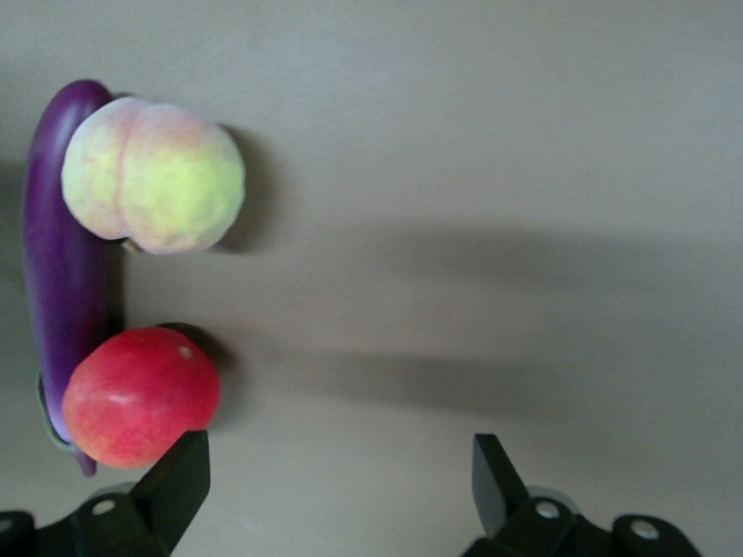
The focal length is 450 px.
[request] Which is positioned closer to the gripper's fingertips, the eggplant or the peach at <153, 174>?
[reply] the peach
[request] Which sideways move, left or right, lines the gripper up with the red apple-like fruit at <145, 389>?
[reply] left
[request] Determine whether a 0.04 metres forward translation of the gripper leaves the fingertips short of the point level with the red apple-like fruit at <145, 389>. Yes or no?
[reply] yes
